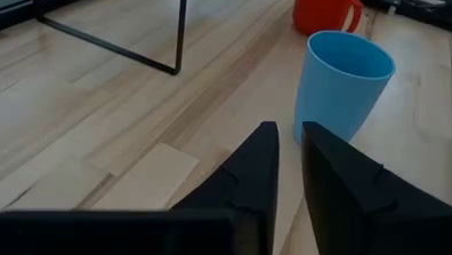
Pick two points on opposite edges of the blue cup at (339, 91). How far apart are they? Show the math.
Real size ≈ 6.5 cm
Edge pixels: (300, 83), (377, 99)
Size in pixels = √((377 - 300)² + (99 - 83)²) = 79 px
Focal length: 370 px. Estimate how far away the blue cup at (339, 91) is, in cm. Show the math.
Depth = focal length · real size / size in pixels = 370 · 6.5 / 79 = 30.4 cm
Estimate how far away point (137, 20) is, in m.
0.503
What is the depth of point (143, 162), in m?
0.303
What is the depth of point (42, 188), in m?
0.266
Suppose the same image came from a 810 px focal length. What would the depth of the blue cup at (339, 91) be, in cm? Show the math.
Depth = focal length · real size / size in pixels = 810 · 6.5 / 79 = 66.6 cm
